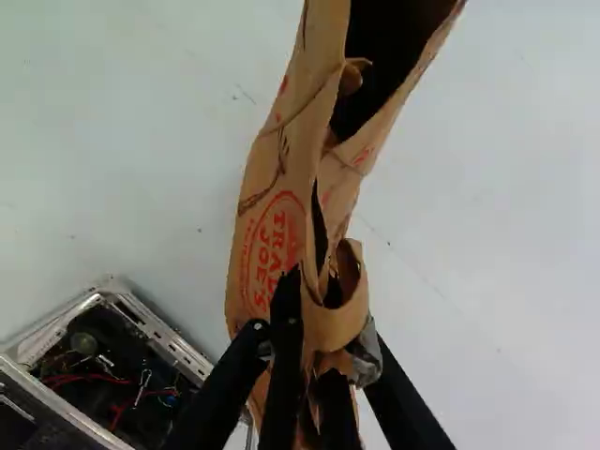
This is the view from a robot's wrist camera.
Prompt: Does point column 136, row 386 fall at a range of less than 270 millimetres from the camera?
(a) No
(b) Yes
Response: (a) No

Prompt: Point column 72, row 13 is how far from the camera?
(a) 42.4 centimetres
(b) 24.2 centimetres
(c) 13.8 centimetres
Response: (a) 42.4 centimetres

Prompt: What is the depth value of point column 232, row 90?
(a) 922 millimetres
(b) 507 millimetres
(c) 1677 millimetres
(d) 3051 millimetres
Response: (b) 507 millimetres

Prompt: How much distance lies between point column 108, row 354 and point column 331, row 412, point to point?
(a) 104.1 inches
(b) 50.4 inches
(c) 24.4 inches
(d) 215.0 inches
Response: (c) 24.4 inches

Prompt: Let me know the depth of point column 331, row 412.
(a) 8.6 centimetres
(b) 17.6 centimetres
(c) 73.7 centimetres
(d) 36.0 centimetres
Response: (a) 8.6 centimetres

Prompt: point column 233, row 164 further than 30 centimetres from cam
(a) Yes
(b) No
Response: (a) Yes

